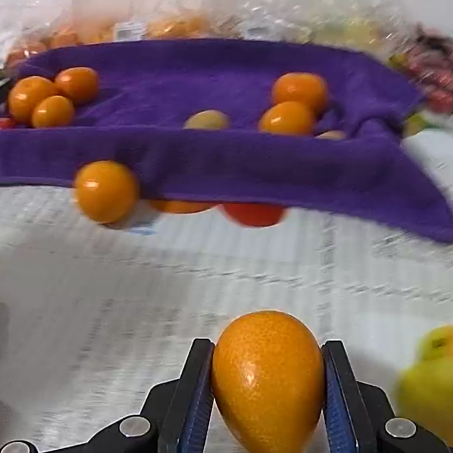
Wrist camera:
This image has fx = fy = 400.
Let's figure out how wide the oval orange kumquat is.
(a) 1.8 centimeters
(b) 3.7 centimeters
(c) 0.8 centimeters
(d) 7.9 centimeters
(b) 3.7 centimeters
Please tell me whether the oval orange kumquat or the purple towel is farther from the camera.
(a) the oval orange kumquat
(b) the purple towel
(b) the purple towel
